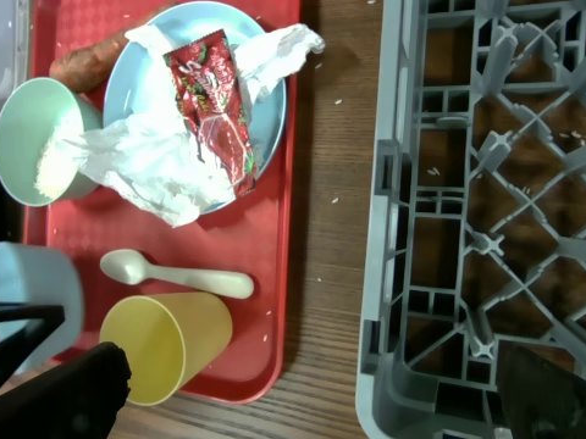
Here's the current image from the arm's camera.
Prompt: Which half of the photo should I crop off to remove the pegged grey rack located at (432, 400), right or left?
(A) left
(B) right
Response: B

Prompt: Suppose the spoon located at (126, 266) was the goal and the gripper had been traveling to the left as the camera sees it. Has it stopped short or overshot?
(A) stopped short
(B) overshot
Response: A

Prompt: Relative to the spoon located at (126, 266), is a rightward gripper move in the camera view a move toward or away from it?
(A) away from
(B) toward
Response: A

